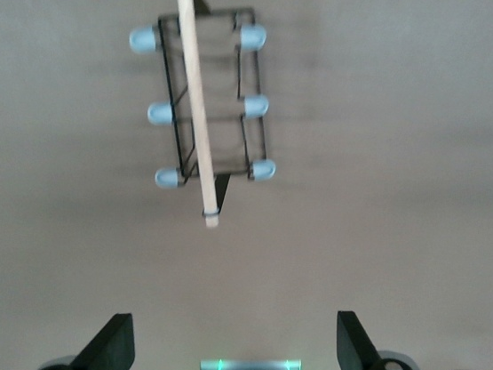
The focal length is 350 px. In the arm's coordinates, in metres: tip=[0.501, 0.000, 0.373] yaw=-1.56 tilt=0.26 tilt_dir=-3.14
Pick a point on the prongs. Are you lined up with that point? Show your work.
Prongs: at (253, 37)
Spot straight below the gripper: (251, 143)
Error right in the picture ≈ 0.008 m
Error up in the picture ≈ 0.138 m
Picture right, in the arm's axes = (cos(yaw), sin(yaw)) = (cos(-1.56), sin(-1.56)) = (0.011, -1.000)
Picture up, in the arm's axes = (-sin(yaw), cos(yaw)) = (1.000, 0.011)
Move = error right × picture right + error up × picture up = 0.008 × (0.011, -1.000) + 0.138 × (1.000, 0.011) = (0.138, -0.006) m
Goal = tip + move = (0.501, 0.000) + (0.138, -0.006) = (0.639, -0.006) m
Distance to move = √(0.138² + (-0.006)²) = 0.138 m
Lined up (within 0.02 m)? 0.138 ≥ 0.02, so no
